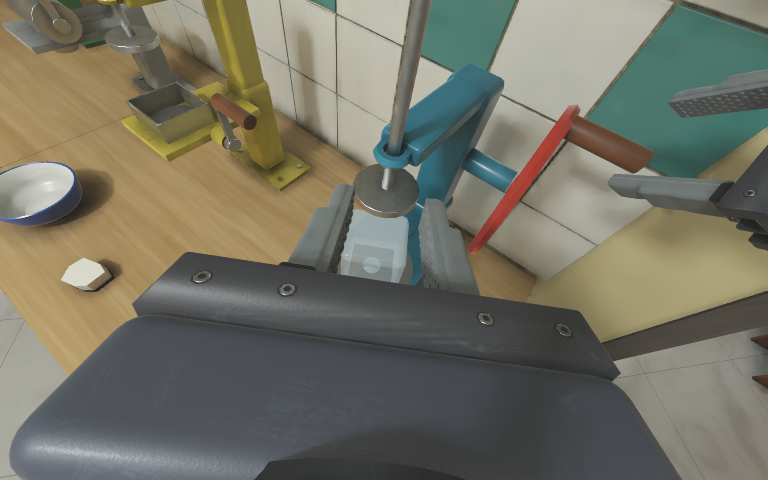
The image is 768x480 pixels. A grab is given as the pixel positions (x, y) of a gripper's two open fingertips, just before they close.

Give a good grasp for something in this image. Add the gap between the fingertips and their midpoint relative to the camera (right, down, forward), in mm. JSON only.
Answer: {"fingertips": [[72, 293], [109, 262]], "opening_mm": 69, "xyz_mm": [-518, 67, 508]}

